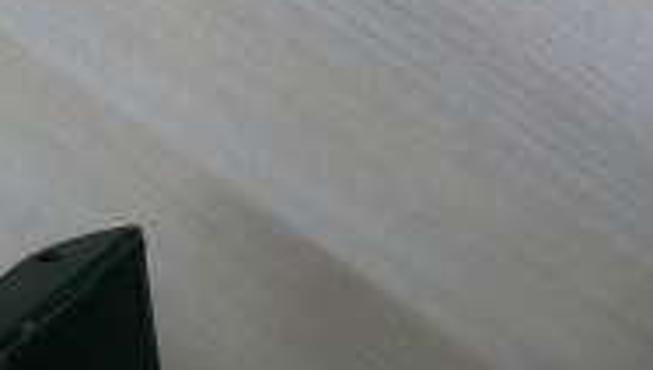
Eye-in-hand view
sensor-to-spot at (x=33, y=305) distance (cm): 7.4
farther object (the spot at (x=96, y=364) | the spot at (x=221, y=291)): spot at (x=221, y=291)
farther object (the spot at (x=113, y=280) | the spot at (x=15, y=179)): spot at (x=15, y=179)
